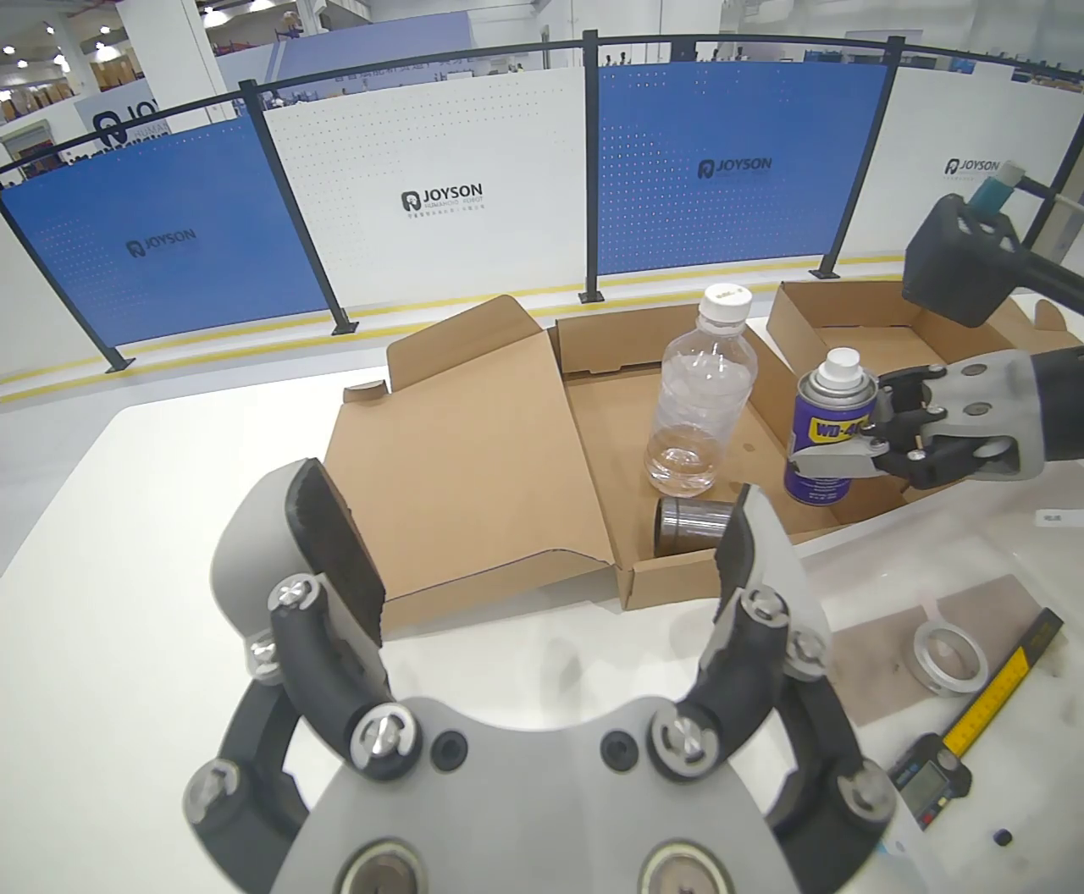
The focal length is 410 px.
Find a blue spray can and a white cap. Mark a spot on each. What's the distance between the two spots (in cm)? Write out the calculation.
Blue spray can: pixel (837, 395), depth ~ 23.4 cm
White cap: pixel (724, 302), depth ~ 24.9 cm
Difference across the image ~ 8.5 cm
Depth difference = 24.9 - 23.4 = 1.5 cm
Total distance = sqrt(difference across the image**2 + depth difference**2) = sqrt(8.5**2 + 1.5**2) = 8.6 cm
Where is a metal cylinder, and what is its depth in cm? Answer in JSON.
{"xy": [687, 526], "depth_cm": 29.6}
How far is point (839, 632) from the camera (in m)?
0.28
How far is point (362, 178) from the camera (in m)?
1.83
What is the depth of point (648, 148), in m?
1.85
